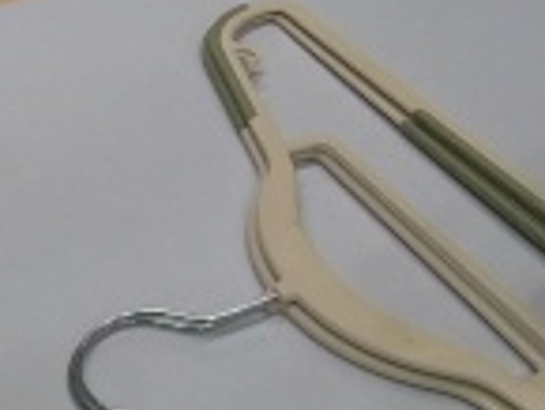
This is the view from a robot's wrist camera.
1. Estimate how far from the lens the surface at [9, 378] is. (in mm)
258 mm
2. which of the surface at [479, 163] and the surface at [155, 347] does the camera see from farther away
the surface at [479, 163]
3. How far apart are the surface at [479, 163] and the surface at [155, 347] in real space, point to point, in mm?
176 mm
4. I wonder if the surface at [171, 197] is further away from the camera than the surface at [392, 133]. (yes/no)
no
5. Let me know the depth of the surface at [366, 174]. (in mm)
363 mm
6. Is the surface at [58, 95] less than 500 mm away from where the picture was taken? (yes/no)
yes
